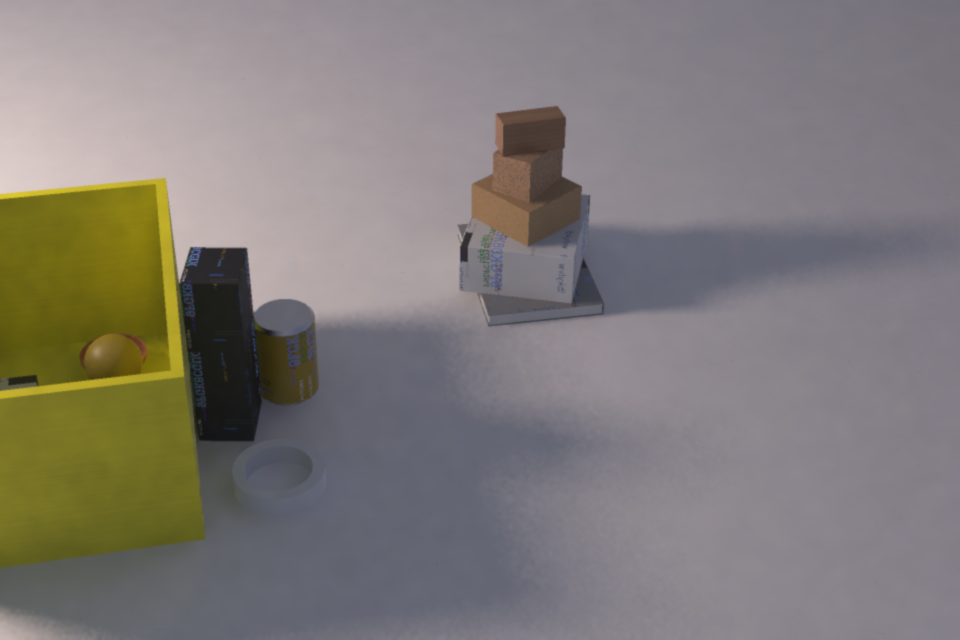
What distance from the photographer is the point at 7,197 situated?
5.773ft

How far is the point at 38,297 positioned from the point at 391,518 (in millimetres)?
548

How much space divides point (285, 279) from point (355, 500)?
0.456 meters

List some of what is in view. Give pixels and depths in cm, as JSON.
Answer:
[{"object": "block", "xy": [530, 130], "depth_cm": 188.9}]

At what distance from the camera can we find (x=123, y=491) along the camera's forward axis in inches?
60.95

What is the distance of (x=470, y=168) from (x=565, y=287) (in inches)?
15.90

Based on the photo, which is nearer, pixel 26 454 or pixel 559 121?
pixel 26 454

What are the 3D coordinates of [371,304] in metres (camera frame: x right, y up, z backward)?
(-0.143, 0.020, -1.973)

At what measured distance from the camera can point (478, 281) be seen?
195.5 cm

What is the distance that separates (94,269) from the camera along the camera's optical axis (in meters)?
1.837

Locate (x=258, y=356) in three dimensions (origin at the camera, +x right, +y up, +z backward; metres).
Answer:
(-0.261, -0.043, -1.768)

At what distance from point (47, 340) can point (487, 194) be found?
1.924 feet

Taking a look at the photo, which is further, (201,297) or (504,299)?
(504,299)

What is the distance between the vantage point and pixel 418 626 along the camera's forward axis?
151.0 centimetres

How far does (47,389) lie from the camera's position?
1.463 meters

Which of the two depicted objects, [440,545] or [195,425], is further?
[195,425]

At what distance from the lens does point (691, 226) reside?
7.020 feet

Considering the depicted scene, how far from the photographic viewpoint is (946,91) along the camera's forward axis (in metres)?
2.496
